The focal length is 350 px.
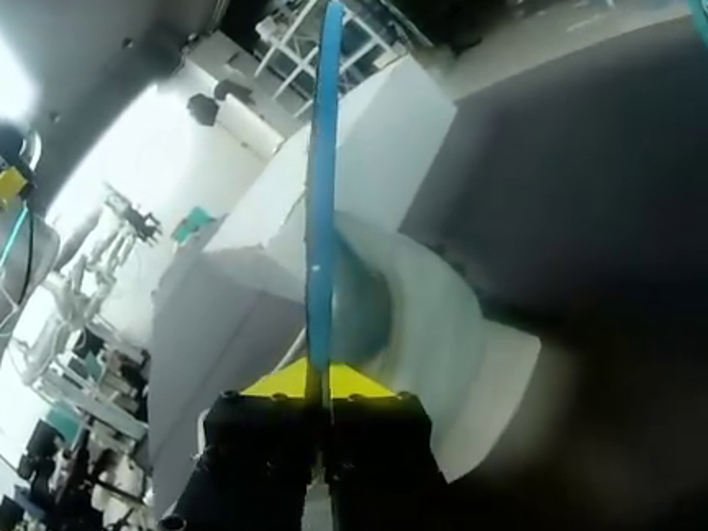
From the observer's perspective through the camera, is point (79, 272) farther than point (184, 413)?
Yes

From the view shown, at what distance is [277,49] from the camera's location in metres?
3.948

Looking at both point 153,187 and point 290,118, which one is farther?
point 290,118

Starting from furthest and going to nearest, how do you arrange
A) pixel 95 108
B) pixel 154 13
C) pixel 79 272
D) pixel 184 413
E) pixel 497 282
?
pixel 95 108, pixel 154 13, pixel 79 272, pixel 184 413, pixel 497 282

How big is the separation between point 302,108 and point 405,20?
8.160ft

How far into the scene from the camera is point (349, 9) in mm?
2609

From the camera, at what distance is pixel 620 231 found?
150mm

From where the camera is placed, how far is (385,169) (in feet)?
1.089

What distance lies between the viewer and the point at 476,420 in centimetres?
16.1

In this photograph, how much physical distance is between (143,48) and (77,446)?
499.5 centimetres

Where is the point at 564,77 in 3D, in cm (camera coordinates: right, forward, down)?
(21.1, 25.4, -17.4)

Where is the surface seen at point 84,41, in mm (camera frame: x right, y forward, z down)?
(-3038, 2402, -2503)

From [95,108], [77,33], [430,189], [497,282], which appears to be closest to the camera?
[497,282]

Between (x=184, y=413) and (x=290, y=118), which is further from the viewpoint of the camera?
(x=290, y=118)

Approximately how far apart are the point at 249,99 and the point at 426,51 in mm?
2826

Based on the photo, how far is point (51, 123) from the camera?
2.959 metres

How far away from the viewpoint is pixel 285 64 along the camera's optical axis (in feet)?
14.248

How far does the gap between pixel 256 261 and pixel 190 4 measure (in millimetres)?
5038

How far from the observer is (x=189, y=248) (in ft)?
7.099

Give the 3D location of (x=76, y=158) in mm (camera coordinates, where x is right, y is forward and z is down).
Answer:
(-3638, 3306, -1345)

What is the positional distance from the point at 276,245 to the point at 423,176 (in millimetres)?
181

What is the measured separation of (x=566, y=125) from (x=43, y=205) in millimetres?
5096

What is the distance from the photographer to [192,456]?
359mm
